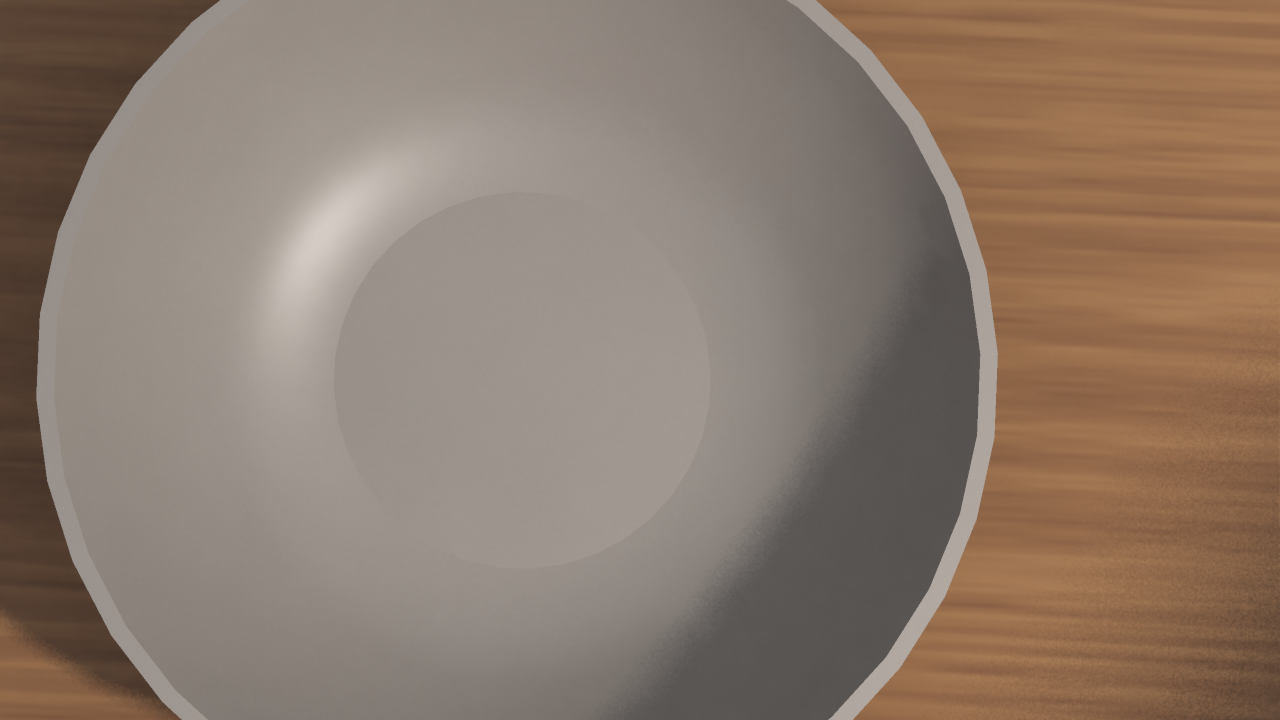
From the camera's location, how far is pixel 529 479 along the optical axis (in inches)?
37.27

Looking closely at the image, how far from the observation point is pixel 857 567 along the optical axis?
923 millimetres

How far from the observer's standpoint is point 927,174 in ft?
2.962

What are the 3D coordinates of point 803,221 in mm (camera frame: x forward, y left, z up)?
(936, -29, 25)

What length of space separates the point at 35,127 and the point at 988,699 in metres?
0.201

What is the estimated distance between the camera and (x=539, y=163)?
3.107 ft

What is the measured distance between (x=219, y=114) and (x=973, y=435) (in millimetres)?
144

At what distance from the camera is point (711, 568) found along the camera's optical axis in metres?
0.942

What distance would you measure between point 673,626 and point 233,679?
0.081m

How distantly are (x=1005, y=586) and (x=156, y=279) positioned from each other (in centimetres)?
16.3

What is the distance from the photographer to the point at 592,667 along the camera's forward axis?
3.078 ft

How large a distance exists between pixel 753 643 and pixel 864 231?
7.5 cm

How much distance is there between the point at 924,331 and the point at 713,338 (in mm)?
46

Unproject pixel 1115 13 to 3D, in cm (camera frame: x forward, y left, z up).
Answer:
(95.3, -8.6, 6.3)

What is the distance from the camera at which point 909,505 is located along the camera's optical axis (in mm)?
917

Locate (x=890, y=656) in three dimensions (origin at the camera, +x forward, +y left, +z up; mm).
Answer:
(899, -43, -51)

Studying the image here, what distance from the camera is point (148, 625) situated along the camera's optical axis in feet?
2.971

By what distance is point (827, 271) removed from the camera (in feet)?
3.069
